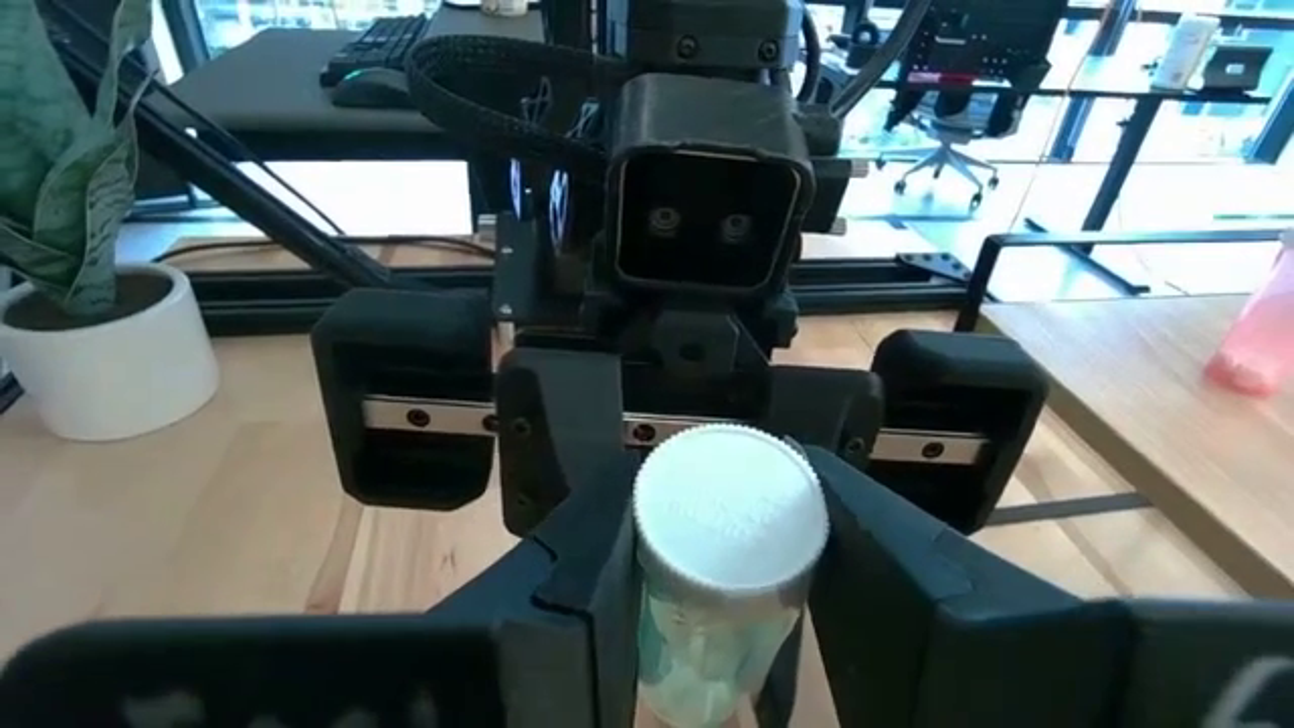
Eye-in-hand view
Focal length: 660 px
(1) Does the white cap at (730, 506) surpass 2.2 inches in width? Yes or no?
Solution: No
